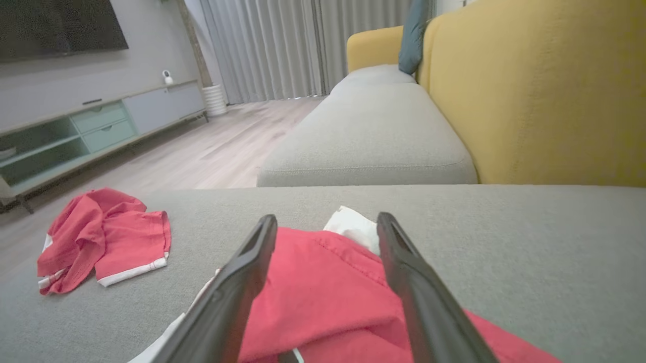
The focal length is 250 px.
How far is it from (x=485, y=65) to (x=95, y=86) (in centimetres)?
294.3

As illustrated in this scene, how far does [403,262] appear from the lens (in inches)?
3.19

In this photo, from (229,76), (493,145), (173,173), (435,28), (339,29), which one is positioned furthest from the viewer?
(229,76)

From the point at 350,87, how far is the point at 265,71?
2.647m

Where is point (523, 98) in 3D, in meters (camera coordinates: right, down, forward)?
(0.347, -0.181, 0.420)

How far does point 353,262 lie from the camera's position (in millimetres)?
221

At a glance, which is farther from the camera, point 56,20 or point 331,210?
point 56,20

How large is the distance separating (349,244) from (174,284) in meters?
0.210

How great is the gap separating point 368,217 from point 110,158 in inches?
112.32

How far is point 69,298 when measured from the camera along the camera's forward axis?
0.292m

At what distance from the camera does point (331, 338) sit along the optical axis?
0.160m

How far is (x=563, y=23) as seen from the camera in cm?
34.7

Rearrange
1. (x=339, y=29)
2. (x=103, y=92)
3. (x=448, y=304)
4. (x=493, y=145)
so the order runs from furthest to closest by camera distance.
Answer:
1. (x=339, y=29)
2. (x=103, y=92)
3. (x=493, y=145)
4. (x=448, y=304)

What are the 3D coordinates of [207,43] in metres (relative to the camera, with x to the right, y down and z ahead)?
(-1.627, -2.233, 3.437)

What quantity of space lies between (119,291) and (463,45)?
0.980 meters

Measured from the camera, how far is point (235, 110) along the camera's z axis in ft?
11.301

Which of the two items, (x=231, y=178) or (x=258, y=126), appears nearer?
(x=231, y=178)

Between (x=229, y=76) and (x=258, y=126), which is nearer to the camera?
(x=258, y=126)

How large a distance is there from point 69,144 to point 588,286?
261.7cm

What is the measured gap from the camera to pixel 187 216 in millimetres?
421

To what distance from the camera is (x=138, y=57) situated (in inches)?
97.92

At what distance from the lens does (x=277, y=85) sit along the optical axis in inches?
144.38

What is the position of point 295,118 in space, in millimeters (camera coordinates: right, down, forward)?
(-290, -872, 2584)
